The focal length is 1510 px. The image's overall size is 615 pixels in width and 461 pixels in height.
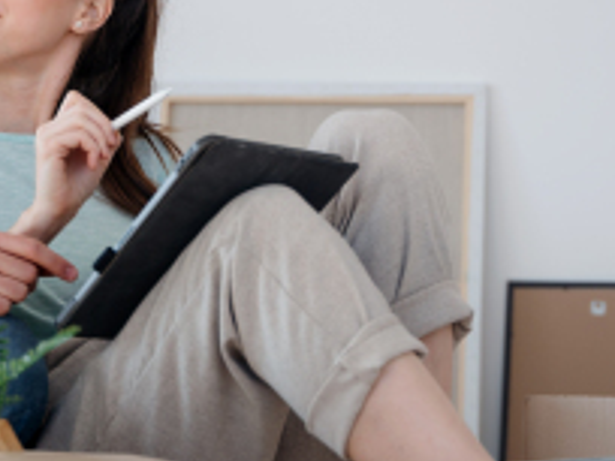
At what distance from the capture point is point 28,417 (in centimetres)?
146

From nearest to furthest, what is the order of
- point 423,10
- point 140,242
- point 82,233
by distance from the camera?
point 140,242 < point 82,233 < point 423,10

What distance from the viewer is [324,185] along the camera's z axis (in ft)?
4.79

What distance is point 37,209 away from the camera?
5.29 feet

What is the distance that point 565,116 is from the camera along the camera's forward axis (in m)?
4.67

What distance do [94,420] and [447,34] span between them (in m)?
3.46

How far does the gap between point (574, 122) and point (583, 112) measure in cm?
4

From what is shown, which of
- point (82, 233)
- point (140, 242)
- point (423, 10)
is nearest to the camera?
point (140, 242)

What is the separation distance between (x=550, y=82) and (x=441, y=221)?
3151 millimetres

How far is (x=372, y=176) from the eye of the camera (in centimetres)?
160

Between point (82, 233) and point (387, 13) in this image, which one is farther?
point (387, 13)

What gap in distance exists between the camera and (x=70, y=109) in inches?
62.9

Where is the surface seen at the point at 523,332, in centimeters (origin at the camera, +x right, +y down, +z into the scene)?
(65, 31, 455)

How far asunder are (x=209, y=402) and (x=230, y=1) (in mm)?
3619

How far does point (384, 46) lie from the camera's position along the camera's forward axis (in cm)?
480

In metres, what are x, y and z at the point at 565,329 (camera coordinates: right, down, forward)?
(0.77, 0.30, 4.53)

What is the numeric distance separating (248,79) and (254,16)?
0.22 metres

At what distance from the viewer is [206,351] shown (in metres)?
1.38

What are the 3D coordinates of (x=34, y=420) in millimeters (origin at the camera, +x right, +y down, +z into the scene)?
(-269, 187, 1479)

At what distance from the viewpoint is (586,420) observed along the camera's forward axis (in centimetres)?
395

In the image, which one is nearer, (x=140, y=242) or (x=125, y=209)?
(x=140, y=242)

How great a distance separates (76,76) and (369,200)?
678mm
